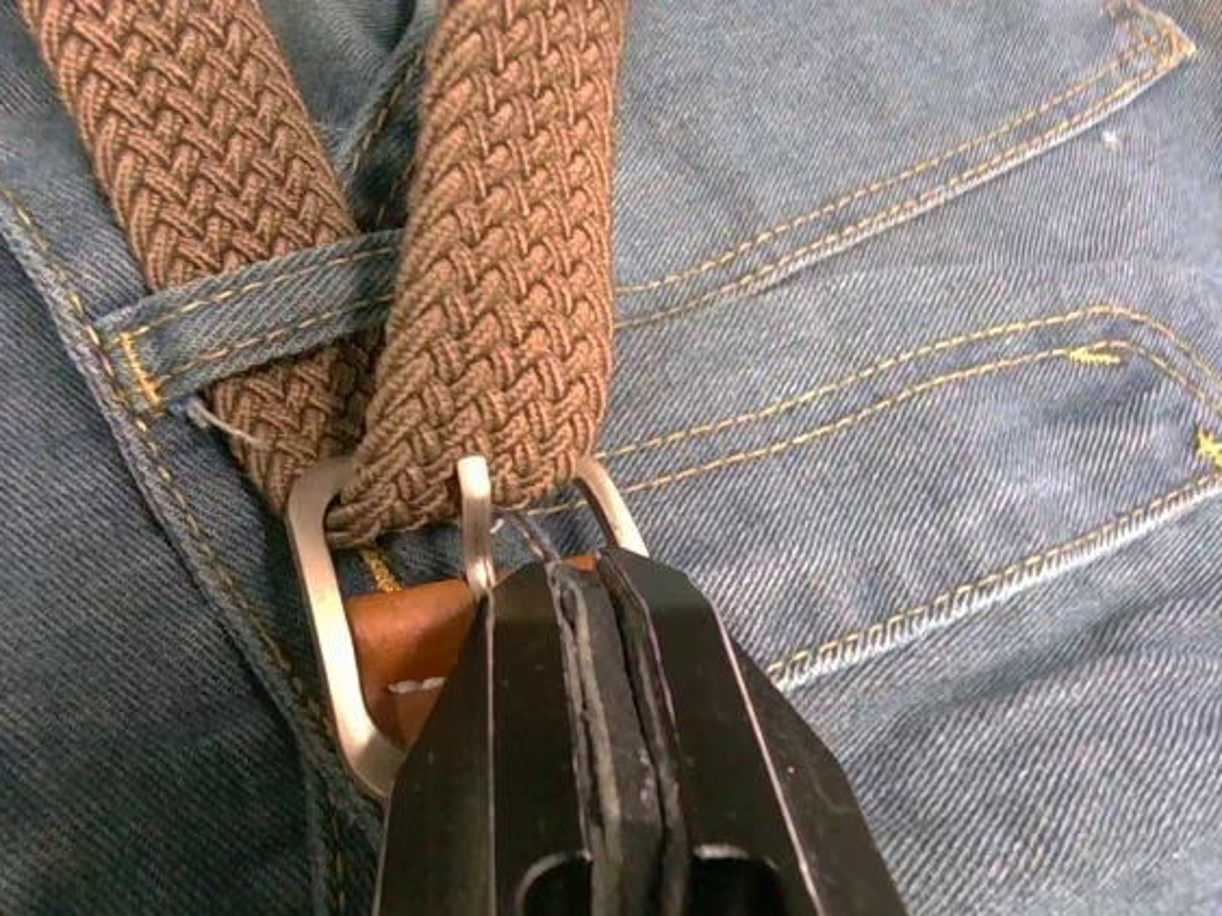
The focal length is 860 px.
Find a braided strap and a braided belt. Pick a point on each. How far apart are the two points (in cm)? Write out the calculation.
Braided strap: pixel (500, 326), depth ≈ 9.7 cm
Braided belt: pixel (176, 87), depth ≈ 11.0 cm
Offset across the image ≈ 5.4 cm
Depth offset = 11.0 - 9.7 = 1.3 cm
Distance = √(offset across the image² + depth offset²) = √(5.4² + 1.3²) = 5.6 cm
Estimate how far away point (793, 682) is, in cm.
11.2
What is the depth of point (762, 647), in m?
0.113
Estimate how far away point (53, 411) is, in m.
0.112
